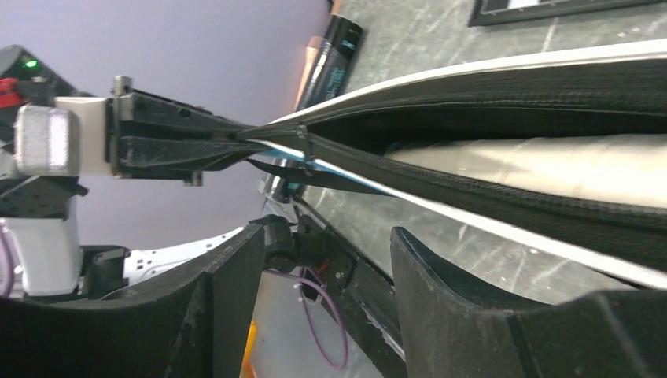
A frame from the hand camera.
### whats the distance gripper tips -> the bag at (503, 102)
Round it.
Around 0.09 metres to the bag at (503, 102).

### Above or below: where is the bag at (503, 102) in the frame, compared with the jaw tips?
The bag at (503, 102) appears above the jaw tips in the frame.

